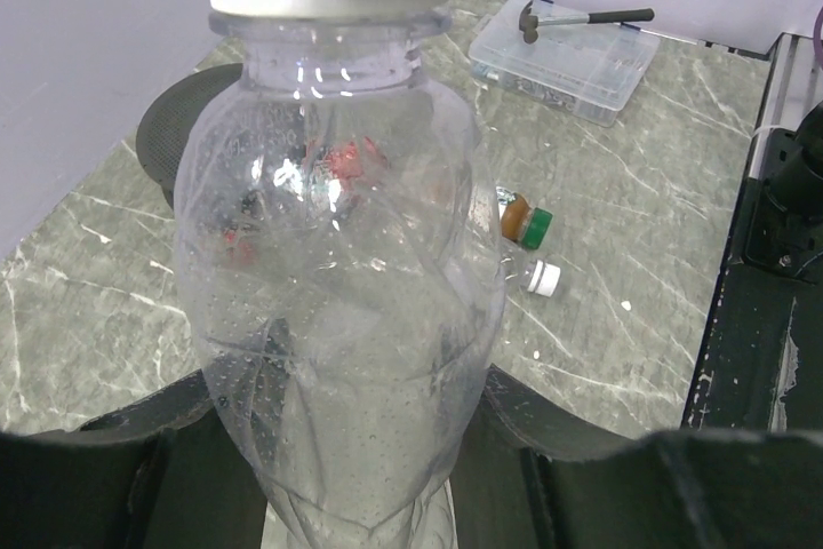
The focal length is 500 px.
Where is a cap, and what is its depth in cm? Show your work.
Location: (530, 240)
Endpoints: (527, 247), (544, 211)
Apparent span = sqrt((544 - 527)^2 + (247 - 211)^2) = 40 px
Physical span: about 4.0 cm
Depth = focal length * physical span / apparent span = 500 * 4.0 / 40 = 50.0 cm
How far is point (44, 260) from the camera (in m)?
0.551
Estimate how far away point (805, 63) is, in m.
0.630
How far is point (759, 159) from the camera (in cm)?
56.0
